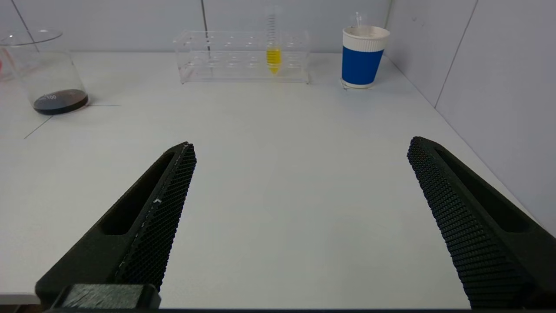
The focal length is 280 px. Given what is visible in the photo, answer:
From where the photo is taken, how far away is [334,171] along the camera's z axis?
327mm

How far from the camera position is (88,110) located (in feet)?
1.441

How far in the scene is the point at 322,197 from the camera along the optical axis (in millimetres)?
296

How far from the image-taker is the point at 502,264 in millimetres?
70

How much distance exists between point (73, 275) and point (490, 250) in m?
0.104

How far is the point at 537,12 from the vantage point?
27.2 cm

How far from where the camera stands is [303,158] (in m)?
0.346

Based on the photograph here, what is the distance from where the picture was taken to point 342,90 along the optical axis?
500 millimetres

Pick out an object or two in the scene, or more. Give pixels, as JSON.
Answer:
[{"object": "glass beaker", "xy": [48, 74]}]

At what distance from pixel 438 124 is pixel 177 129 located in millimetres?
377

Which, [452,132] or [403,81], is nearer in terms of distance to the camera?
[452,132]

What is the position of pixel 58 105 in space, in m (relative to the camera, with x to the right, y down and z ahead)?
(-0.331, -0.082, 0.418)

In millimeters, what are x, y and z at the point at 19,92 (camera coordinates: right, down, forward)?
(-449, -116, 484)

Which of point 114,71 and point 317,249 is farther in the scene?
point 114,71

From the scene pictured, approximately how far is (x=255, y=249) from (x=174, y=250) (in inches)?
2.74

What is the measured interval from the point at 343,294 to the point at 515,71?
29.2 cm

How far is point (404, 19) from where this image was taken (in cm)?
55.5

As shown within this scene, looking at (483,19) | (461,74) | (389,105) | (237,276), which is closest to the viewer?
(237,276)
